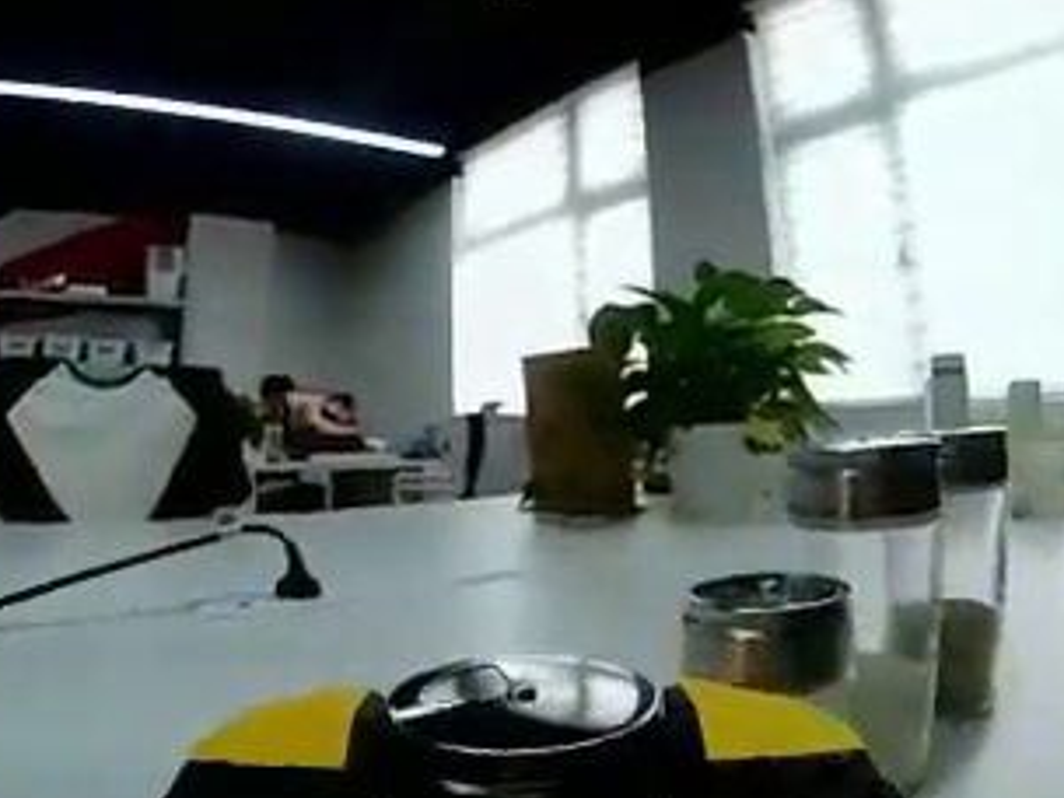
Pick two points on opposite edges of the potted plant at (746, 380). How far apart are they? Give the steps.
Actual size ≈ 29.8 cm
Edges: (639, 432), (825, 343)
Apparent size = √((825 - 639)² + (432 - 343)²) = 206 px
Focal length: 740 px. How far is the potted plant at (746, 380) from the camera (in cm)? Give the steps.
Distance = focal length · actual size / apparent size = 740 · 29.8 / 206 = 107.0 cm
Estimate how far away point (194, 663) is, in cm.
36.4
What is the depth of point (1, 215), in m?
4.114
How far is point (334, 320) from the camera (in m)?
5.669
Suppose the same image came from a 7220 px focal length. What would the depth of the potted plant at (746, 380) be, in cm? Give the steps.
Distance = focal length · actual size / apparent size = 7220 · 29.8 / 206 = 1044.4 cm
